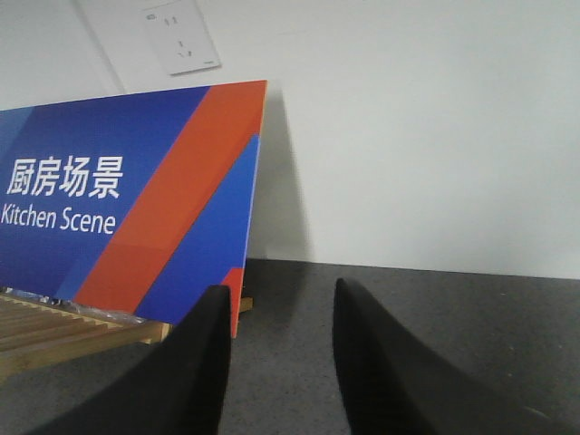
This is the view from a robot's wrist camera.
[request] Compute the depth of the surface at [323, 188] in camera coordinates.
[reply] Roughly 655 mm.
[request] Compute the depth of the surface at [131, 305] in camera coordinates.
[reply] Roughly 549 mm.
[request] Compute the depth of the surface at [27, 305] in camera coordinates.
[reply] Roughly 635 mm.
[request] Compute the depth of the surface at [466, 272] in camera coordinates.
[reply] Roughly 663 mm.
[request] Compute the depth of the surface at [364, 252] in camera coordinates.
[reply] Roughly 702 mm.
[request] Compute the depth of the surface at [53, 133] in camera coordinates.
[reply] Roughly 708 mm.
